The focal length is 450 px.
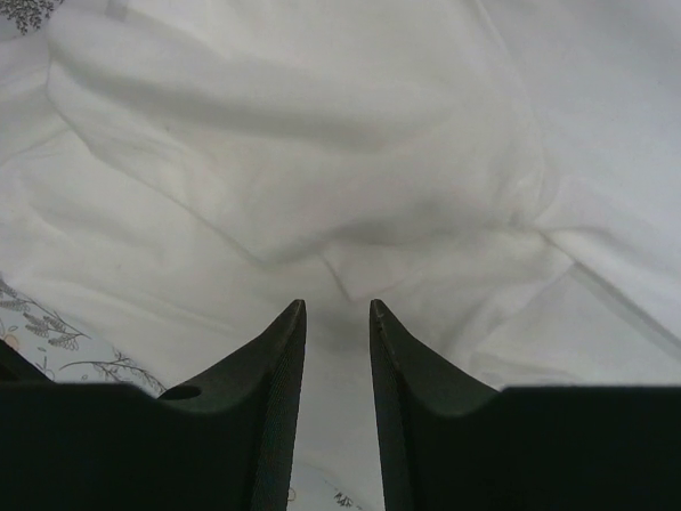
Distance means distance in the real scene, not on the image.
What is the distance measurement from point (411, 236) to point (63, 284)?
0.596 ft

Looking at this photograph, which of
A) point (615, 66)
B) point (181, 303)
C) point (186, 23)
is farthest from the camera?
point (181, 303)

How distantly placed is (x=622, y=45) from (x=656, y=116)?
28 mm

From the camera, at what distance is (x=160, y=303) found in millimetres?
219

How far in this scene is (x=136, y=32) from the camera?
20.0 centimetres

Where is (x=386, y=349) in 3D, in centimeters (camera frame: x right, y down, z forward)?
(1.0, 2.1, 10.1)

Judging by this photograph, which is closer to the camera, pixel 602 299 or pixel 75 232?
pixel 602 299

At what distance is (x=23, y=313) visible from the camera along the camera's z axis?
0.242 meters

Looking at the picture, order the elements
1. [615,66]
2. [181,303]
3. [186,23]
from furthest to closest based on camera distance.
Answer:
[181,303]
[186,23]
[615,66]

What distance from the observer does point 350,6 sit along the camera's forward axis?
17.6 cm

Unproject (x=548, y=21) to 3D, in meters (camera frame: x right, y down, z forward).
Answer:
(0.075, -0.085, 0.160)

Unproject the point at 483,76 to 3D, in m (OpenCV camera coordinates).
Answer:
(0.054, -0.067, 0.168)

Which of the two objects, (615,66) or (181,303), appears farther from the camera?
(181,303)

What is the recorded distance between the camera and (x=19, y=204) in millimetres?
231

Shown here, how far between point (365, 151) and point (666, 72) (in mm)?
109

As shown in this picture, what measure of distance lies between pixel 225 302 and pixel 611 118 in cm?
17.5

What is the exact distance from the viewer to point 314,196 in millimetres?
191

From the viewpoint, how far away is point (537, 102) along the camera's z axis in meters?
0.165

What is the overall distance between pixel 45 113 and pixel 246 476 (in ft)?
0.755

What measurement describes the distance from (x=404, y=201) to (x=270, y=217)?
0.193 feet

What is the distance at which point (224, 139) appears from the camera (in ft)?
0.648

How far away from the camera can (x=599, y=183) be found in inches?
6.42

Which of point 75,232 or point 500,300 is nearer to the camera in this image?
point 500,300
